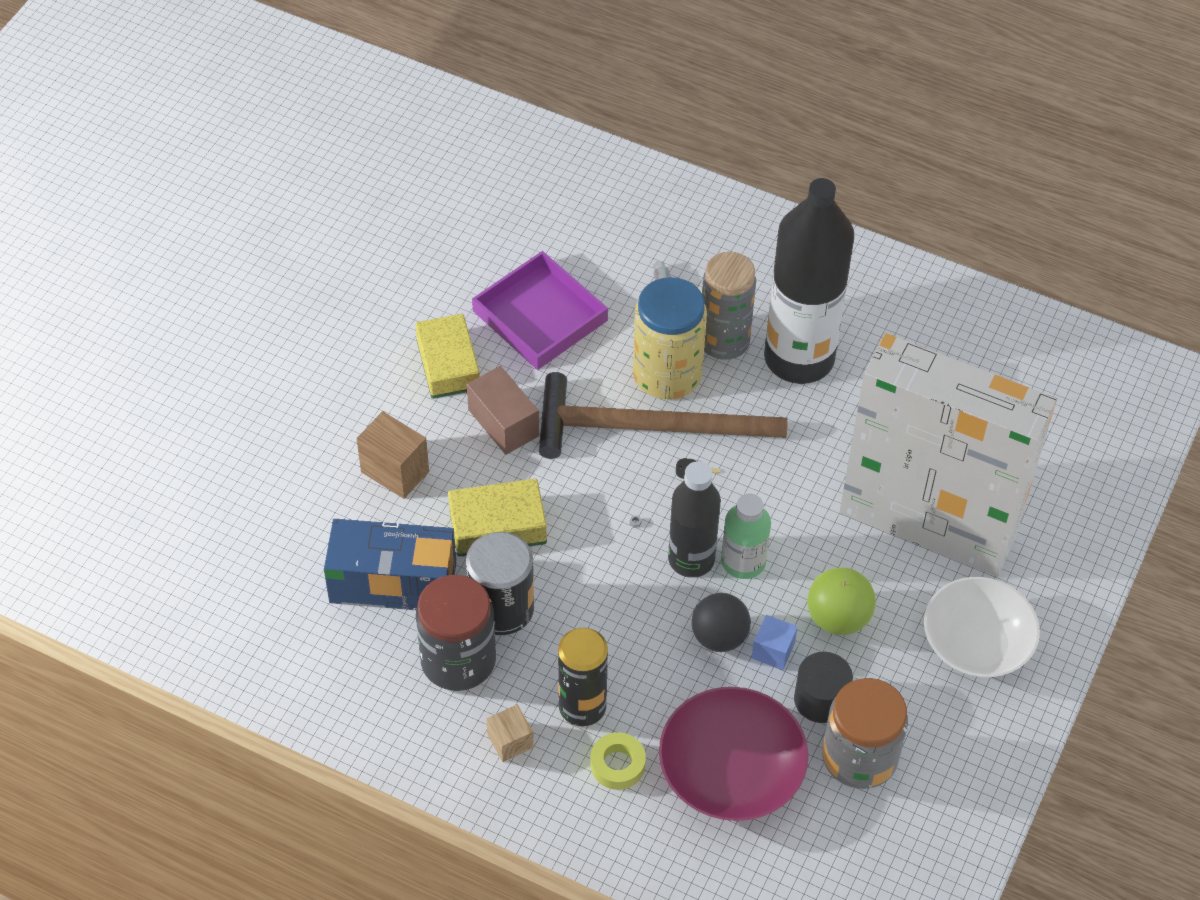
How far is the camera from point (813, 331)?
271.7 centimetres

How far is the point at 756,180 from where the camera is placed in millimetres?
4051

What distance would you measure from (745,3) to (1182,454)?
5.968 ft

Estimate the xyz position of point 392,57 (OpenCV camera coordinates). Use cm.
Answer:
(-28.2, -53.3, 310.9)

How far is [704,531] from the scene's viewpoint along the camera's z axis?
100.95 inches

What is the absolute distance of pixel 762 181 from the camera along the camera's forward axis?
4.050m

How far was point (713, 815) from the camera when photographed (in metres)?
2.431

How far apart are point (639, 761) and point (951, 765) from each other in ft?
1.125

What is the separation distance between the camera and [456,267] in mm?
2901

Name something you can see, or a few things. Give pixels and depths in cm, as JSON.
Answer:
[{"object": "block", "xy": [774, 642], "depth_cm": 255.0}, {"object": "hammer", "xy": [640, 419], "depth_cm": 274.0}]

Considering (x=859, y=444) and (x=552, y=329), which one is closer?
(x=859, y=444)

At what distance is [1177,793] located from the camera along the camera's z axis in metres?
3.377

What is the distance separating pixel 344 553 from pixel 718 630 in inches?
16.82

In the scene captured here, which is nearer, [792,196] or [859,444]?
[859,444]

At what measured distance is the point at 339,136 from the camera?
9.926 ft

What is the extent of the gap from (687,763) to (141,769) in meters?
0.621

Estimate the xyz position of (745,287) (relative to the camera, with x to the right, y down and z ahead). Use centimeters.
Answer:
(17.2, -19.2, 271.1)

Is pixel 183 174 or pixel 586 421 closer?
pixel 586 421
